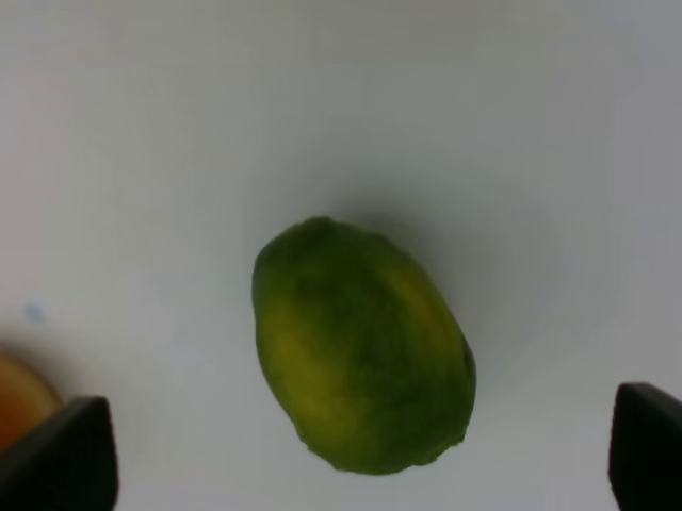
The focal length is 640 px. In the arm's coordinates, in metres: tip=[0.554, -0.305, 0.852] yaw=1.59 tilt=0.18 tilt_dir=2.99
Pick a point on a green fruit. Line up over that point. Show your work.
Green fruit: at (366, 356)
Where the gripper would land: (346, 311)
Gap right in the picture ≈ 0.006 m
Gap up in the picture ≈ -0.012 m
Picture right, in the arm's axes = (cos(yaw), sin(yaw)) = (cos(1.59), sin(1.59)) = (-0.019, 1.000)
Picture up, in the arm's axes = (-sin(yaw), cos(yaw)) = (-1.000, -0.019)
Move = gap right · picture right + gap up · picture up = 0.006 · (-0.019, 1.000) + (-0.012) · (-1.000, -0.019) = (0.012, 0.006) m
Target = tip + move = (0.554, -0.305) + (0.012, 0.006) = (0.566, -0.299) m
Length of the move = √(0.012² + 0.006²) = 0.013 m
Lined up to begin with (within 0.02 m)? 0.013 < 0.02, so yes
